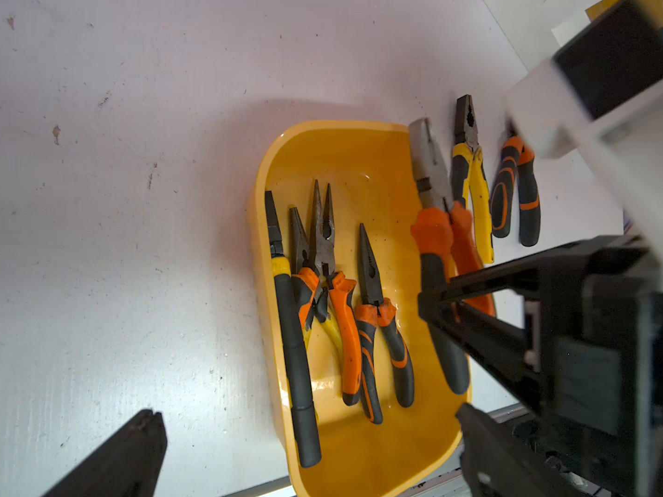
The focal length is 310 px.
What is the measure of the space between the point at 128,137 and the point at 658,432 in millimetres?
285

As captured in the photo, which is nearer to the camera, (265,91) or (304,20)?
(265,91)

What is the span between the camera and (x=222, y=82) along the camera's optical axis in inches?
9.17

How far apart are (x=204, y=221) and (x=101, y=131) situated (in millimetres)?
83

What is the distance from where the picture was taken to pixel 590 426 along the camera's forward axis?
11.5cm

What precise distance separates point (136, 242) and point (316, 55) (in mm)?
209

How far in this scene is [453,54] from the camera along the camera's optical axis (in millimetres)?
366

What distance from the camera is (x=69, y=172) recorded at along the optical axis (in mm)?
182

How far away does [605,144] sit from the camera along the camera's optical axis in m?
0.118

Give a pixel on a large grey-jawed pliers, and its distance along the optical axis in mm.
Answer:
[435, 228], 202 mm

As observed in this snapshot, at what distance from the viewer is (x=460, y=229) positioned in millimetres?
209

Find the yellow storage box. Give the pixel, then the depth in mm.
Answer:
(367,470), 235 mm

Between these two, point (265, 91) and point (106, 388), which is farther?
point (265, 91)

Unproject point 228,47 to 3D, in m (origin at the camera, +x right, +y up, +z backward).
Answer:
(-0.080, 0.145, -0.236)

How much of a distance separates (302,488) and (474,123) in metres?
0.362

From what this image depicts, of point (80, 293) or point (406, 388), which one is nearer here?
point (80, 293)

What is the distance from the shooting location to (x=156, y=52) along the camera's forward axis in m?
0.210

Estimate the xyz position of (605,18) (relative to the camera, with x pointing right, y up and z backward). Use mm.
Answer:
(93, 74, -115)

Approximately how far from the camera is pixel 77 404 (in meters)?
0.180
